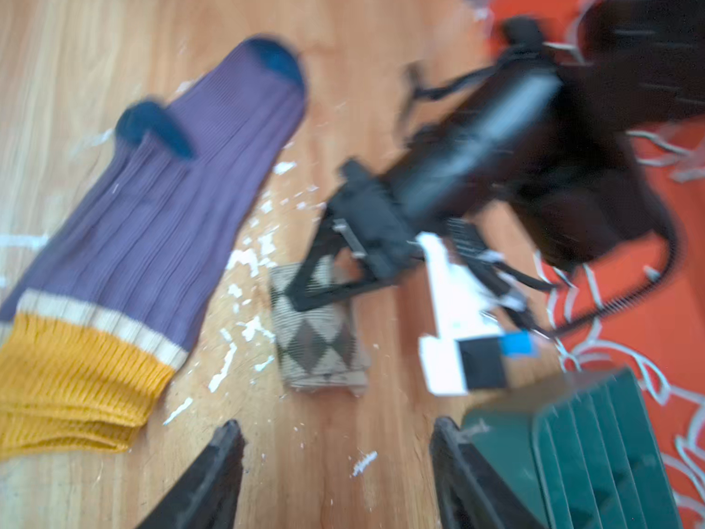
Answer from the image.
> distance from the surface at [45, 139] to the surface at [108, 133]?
34 mm
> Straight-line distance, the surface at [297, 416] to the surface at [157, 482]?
94 mm
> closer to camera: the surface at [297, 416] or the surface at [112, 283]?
the surface at [112, 283]
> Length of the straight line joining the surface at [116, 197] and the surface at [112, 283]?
52 mm
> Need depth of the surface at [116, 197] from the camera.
191 mm
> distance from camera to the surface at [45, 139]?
185 mm
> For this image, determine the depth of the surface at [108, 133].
207 mm
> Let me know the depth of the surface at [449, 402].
342 mm
